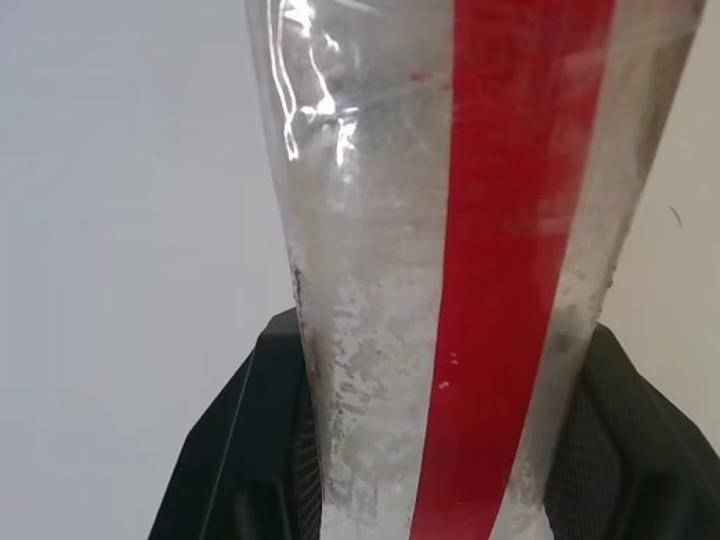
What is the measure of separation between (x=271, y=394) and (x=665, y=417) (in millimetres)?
47

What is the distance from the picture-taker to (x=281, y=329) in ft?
0.26

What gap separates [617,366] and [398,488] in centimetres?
3.3

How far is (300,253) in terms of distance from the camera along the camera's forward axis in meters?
0.07

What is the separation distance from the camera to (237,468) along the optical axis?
61 mm

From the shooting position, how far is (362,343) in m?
0.07

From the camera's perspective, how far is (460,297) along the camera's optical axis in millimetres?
61

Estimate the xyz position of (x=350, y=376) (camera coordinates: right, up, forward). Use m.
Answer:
(-0.001, -0.013, 0.069)

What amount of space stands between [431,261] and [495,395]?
19 millimetres

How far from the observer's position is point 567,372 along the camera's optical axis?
6.7cm

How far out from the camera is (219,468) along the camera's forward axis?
6.2cm

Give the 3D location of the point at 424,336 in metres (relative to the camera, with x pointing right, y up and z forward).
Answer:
(0.008, -0.008, 0.063)

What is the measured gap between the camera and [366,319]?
0.214 feet

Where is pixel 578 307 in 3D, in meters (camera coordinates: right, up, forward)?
(0.025, -0.004, 0.062)

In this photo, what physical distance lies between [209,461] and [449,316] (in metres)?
0.03

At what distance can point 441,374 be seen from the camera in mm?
64
